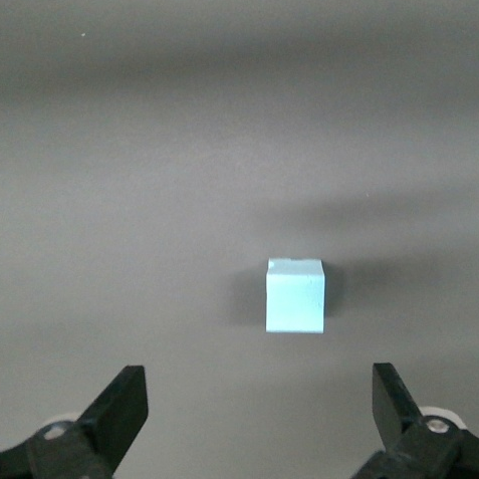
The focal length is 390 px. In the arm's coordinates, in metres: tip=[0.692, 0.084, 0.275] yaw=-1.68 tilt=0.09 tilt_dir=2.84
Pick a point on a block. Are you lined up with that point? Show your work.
Block: at (294, 280)
Where the gripper would land: (280, 254)
Error right in the image ~ 0.016 m
Error up in the image ~ -0.013 m
Image right, in the arm's axes = (cos(yaw), sin(yaw)) = (cos(-1.68), sin(-1.68)) = (-0.109, -0.994)
Image up, in the arm's axes = (-sin(yaw), cos(yaw)) = (0.994, -0.109)
Move = error right * image right + error up * image up = 0.016 * (-0.109, -0.994) + (-0.013) * (0.994, -0.109) = (-0.015, -0.014) m
Target = tip + move = (0.692, 0.084) + (-0.015, -0.014) = (0.677, 0.070) m
Distance to move = sqrt((-0.015)**2 + (-0.014)**2) = 0.021 m
Lined up (within 0.02 m)? 0.021 >= 0.02, so no
